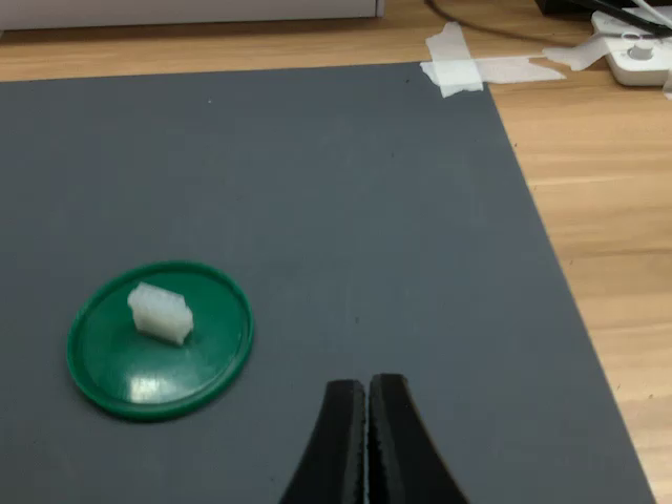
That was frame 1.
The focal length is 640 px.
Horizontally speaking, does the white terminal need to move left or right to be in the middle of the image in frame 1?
right
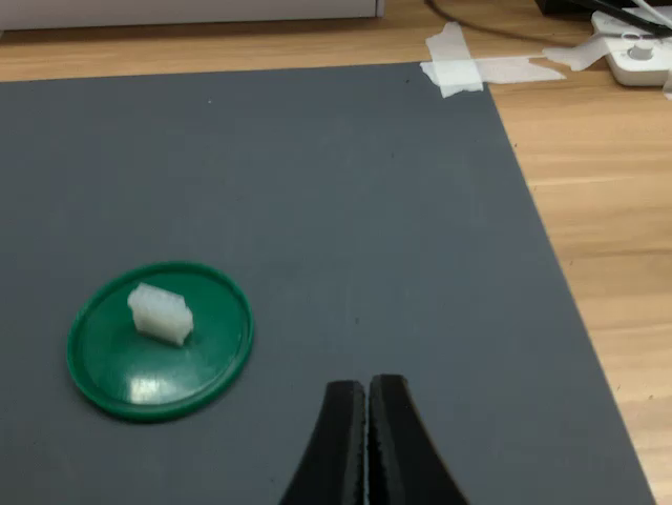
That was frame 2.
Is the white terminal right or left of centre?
left
